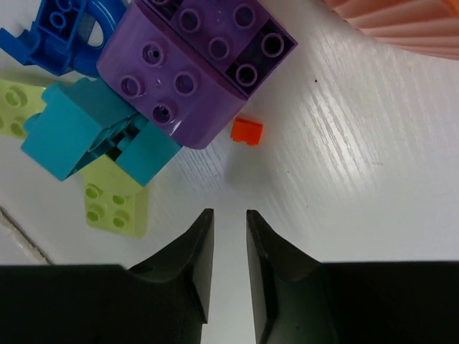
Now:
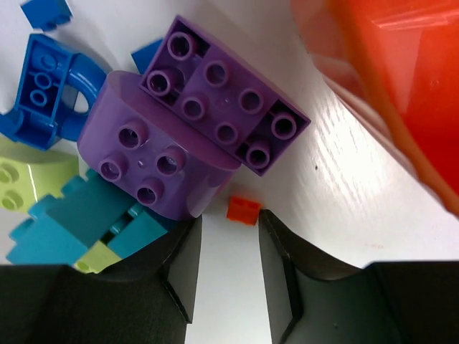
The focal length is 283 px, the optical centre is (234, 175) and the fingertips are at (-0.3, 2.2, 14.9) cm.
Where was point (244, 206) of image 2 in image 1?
[247, 127]
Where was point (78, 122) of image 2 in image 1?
[91, 55]
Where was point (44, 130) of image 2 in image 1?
[58, 59]
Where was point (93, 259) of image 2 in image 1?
[101, 176]
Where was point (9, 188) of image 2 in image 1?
[17, 114]
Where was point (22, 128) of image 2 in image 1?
[37, 52]
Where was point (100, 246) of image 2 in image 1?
[108, 163]
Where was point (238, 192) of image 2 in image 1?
[241, 113]
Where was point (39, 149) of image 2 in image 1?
[52, 73]
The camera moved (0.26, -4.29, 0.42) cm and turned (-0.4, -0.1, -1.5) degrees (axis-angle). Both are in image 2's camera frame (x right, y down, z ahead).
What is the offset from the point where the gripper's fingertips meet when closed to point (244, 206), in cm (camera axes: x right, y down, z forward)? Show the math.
In image 1: (247, 127)
Lens distortion: small
With the camera's turn undone = (247, 127) rotated by (0.4, 0.1, 1.5) degrees = (249, 125)
Parallax in y = 125 − 206 = -81 px
Pixels from centre = 125 − 175 = -50 px
Depth = (focal length × move down − pixels from centre × move ahead) ÷ parallax = (283 × (-4.29) − (-50) × 0.42) ÷ (-81) = (-1214.07 − (-21)) ÷ (-81) = -1193.07 ÷ (-81) = 14.7 cm
Right of the camera = (x − centre x) × depth ÷ focal length = (244 − 234) × 14.7 ÷ 283 = 0.5 cm
Down from the camera = (y − centre y) × depth ÷ focal length = (206 − 175) × 14.7 ÷ 283 = 1.6 cm
Offset = (right, down, depth) − fingertips = (0.5, 1.6, 14.7) − (-0.3, 2.2, 14.9) = (0.8, -0.6, -0.2) cm
Is that point where the fingertips would close? yes
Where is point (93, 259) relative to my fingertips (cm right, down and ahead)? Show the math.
In image 1: (101, 176)
Lens distortion: small
With the camera's turn undone = (101, 176) rotated by (0.4, 0.1, 1.5) degrees = (102, 171)
Parallax in y = 171 − 259 = -88 px
Pixels from centre = 171 − 175 = -4 px
Depth = (focal length × move down − pixels from centre × move ahead) ÷ parallax = (283 × (-4.29) − (-4) × 0.42) ÷ (-88) = (-1214.07 − (-1.68)) ÷ (-88) = -1212.39 ÷ (-88) = 13.8 cm
Right of the camera ≈ -7.0 cm
Down from the camera ≈ 4.2 cm
Offset = (right, down, depth) − fingertips = (-7.0, 4.2, 13.8) − (-0.3, 2.2, 14.9) = (-6.7, 2.0, -1.1) cm
Is that point where the fingertips would close? no
